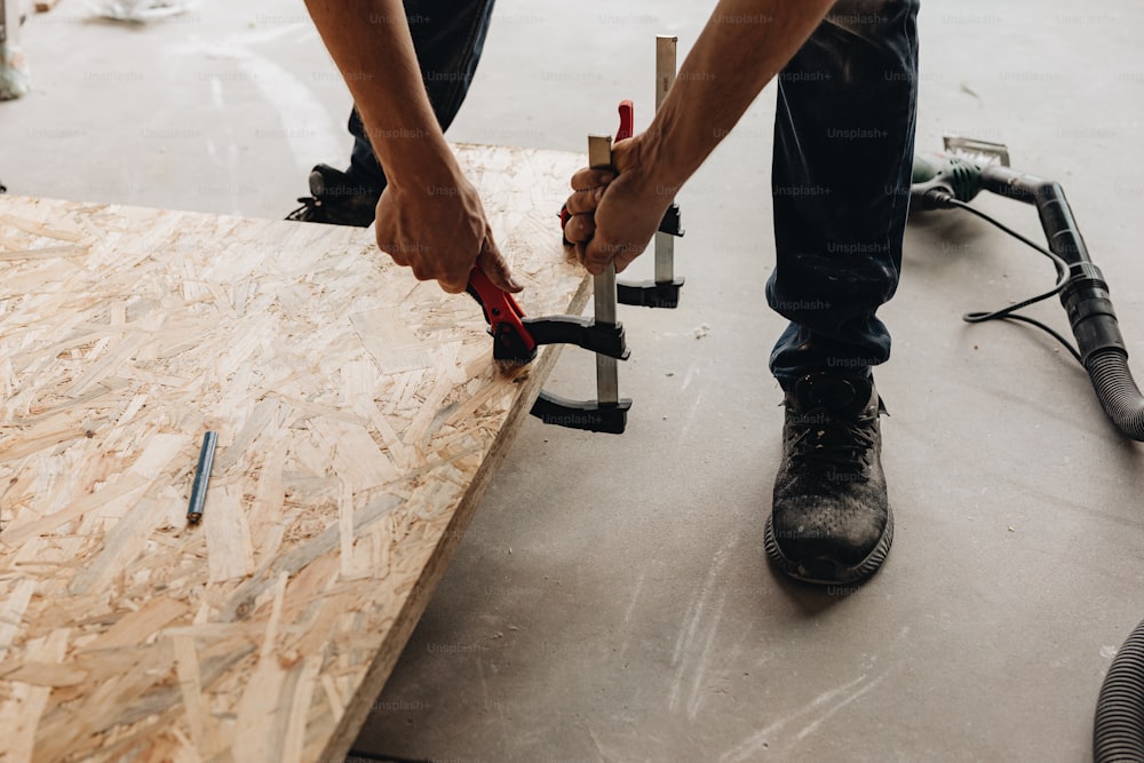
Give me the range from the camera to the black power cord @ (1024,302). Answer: ~1.51m
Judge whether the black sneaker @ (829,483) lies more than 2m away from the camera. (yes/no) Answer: no
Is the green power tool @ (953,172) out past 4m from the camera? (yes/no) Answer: no
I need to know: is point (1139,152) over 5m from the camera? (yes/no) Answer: no
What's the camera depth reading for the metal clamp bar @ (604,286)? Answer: ~1.12m
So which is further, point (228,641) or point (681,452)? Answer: point (681,452)
